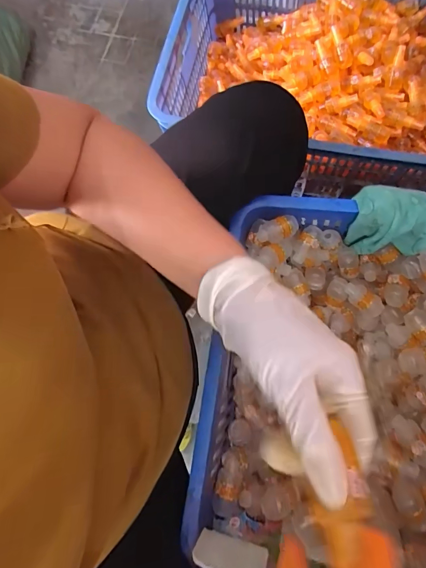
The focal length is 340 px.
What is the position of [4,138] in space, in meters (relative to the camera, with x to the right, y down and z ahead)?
(-0.126, -0.092, 0.216)

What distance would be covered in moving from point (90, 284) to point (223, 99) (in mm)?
298

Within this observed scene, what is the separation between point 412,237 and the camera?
416 millimetres

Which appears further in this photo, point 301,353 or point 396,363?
point 396,363

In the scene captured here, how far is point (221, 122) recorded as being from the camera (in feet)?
1.590

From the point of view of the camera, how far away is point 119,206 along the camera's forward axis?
0.914 feet

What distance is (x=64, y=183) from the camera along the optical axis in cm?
27.6

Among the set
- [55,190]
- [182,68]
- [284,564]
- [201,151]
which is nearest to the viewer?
[284,564]

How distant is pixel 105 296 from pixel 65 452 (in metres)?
0.130

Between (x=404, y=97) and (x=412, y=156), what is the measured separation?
14.3 cm

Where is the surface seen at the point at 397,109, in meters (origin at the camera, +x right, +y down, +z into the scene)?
(0.337, -0.318, 0.546)

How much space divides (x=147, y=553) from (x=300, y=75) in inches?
28.26

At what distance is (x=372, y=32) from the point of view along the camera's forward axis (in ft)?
1.842

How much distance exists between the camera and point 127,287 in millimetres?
365

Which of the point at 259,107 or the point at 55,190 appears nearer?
the point at 55,190

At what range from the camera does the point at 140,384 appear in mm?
337

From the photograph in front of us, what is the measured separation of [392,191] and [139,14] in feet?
3.231

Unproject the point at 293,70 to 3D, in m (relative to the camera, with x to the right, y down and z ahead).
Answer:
(0.156, -0.417, 0.592)

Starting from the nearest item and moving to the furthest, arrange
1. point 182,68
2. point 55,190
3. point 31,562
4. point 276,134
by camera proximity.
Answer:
point 31,562 → point 55,190 → point 276,134 → point 182,68

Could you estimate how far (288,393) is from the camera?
0.640 ft

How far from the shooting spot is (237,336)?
21.5cm

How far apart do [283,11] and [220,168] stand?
0.468 metres

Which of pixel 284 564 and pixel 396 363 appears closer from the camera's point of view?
pixel 284 564
